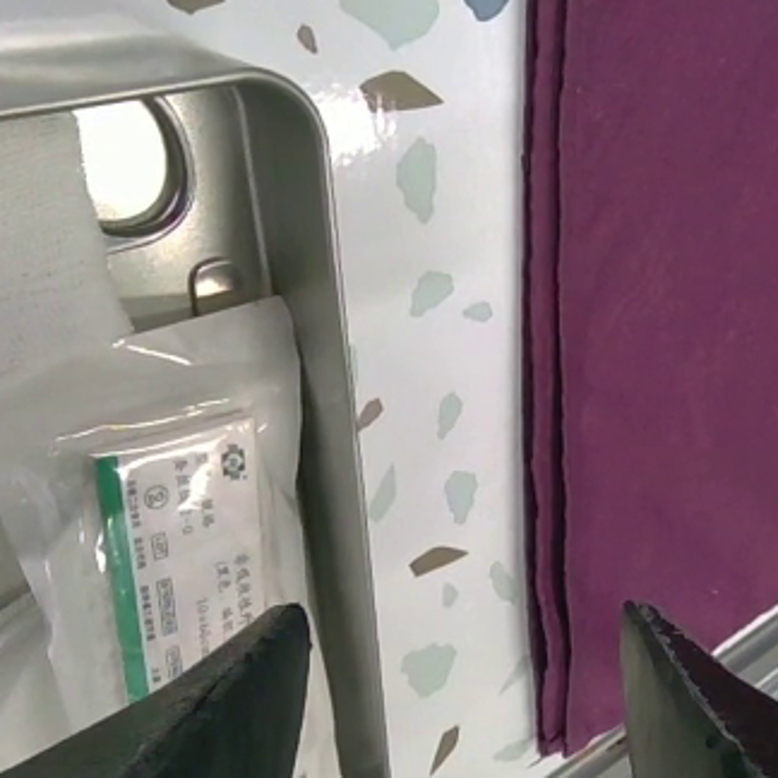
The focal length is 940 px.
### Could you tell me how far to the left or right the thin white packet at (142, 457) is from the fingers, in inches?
2.2 in left

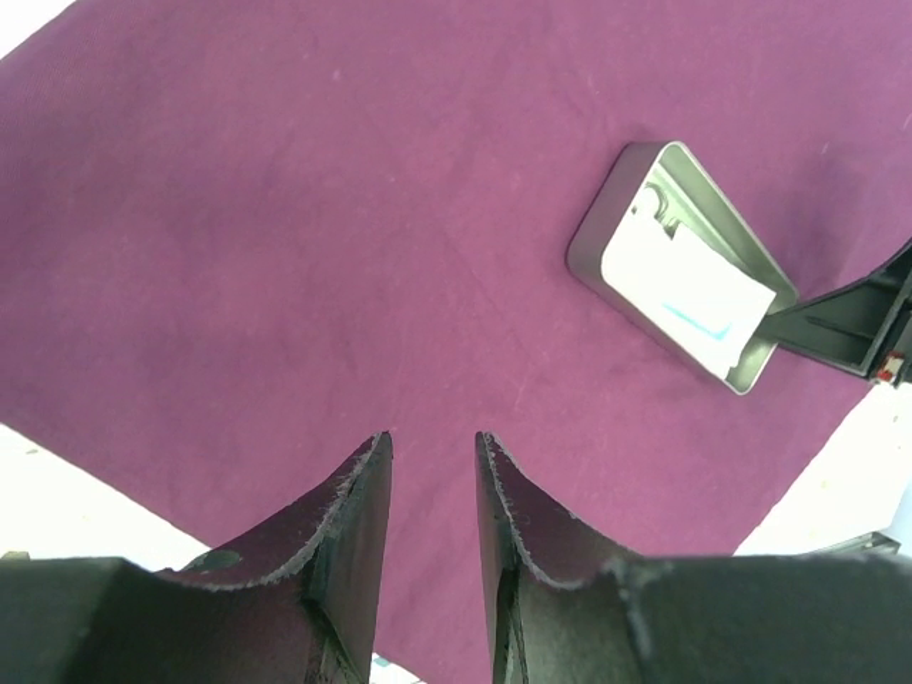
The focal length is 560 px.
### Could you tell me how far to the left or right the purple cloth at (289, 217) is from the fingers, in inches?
2.7 in left

